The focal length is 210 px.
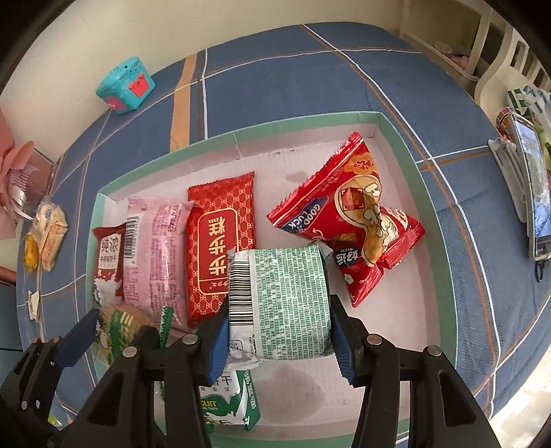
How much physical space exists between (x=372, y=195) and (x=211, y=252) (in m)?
0.109

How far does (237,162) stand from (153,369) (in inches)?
6.49

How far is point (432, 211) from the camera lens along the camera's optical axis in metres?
0.110

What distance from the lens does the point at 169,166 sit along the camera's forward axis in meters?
0.167

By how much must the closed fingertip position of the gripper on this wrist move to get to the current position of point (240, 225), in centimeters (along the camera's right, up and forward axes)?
(-2.8, 4.8, 1.6)

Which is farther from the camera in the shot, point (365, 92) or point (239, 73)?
point (239, 73)

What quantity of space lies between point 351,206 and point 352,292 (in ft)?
0.165

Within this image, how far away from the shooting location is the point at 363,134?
0.510 feet

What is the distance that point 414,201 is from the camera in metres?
0.127

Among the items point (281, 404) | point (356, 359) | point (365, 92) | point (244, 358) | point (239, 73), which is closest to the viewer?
point (356, 359)

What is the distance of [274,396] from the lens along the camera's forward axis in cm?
12.2

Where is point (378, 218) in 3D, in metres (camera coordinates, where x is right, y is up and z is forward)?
(0.047, 0.011, 0.092)

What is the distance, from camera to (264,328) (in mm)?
94

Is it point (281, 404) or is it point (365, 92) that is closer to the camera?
point (281, 404)

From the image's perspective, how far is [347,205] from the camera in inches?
3.83

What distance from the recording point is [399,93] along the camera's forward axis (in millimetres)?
172

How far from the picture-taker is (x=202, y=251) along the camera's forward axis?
0.474 feet

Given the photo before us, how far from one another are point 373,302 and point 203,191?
15.5 cm

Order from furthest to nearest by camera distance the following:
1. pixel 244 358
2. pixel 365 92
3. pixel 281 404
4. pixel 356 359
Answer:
1. pixel 365 92
2. pixel 281 404
3. pixel 244 358
4. pixel 356 359

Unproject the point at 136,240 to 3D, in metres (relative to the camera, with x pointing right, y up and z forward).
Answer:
(-0.102, 0.002, 0.127)

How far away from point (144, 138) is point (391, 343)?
31.8cm

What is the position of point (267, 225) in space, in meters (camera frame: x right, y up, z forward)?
(-0.008, 0.012, 0.154)

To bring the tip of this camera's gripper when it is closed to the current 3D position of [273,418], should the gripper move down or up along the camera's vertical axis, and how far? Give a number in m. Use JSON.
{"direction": "down", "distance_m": 0.094}

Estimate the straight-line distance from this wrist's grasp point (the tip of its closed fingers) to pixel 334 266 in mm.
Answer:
41

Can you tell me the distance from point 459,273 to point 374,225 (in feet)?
0.355

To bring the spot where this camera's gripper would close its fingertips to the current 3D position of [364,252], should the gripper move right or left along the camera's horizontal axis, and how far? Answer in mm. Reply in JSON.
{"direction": "right", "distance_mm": 42}

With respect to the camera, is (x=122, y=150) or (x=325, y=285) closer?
(x=325, y=285)
